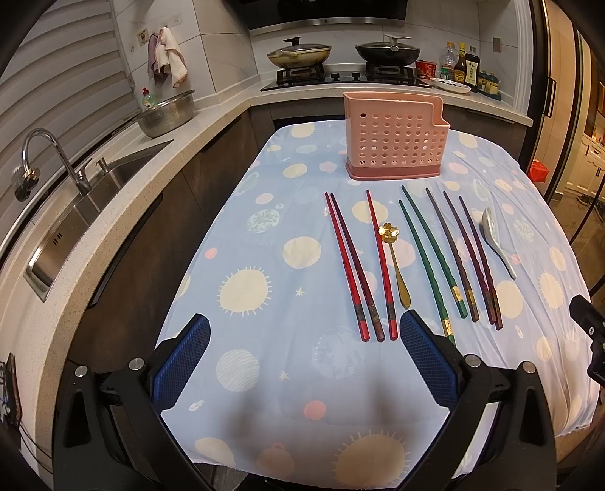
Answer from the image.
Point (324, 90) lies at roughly 74.8 centimeters from the camera.
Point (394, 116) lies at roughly 29.7 centimeters from the camera.
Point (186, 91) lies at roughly 71.6 centimeters from the camera.
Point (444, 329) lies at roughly 19.9 centimeters from the camera.
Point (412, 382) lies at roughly 17.3 centimeters from the camera.
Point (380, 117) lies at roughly 30.0 centimeters from the camera.
